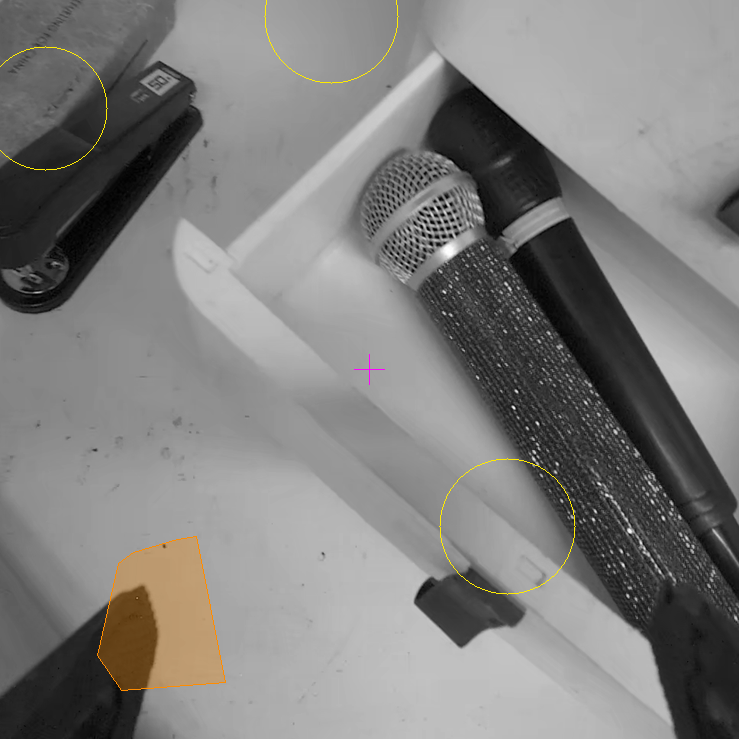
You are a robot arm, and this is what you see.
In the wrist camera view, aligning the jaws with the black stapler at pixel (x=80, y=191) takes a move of 15.7 centimeters to the left and 3.0 centimeters up.
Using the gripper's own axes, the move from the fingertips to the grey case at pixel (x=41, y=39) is 20.2 centimeters to the left, 9.1 centimeters up and 25.7 centimeters forward.
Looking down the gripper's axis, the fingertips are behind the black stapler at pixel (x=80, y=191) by 18.6 centimeters.
